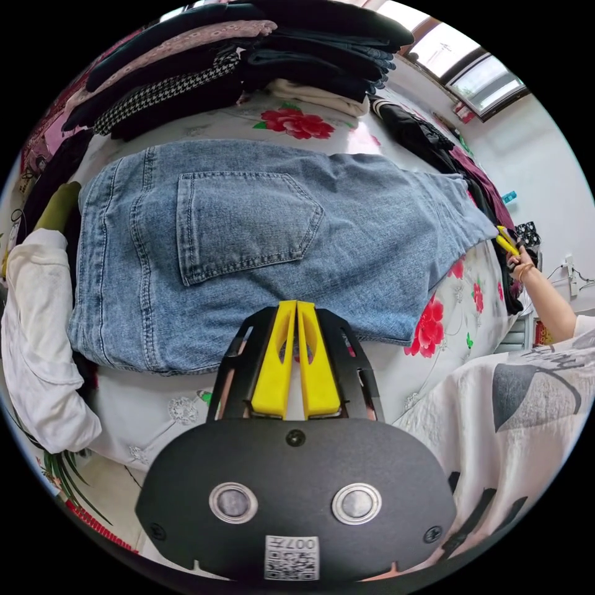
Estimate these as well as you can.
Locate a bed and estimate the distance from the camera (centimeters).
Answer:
(434, 372), 31.1 cm
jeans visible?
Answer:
Yes.
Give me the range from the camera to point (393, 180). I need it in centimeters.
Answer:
30.1
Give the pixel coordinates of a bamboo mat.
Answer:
Not visible.
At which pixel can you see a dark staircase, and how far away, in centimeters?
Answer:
No dark staircase in this image.
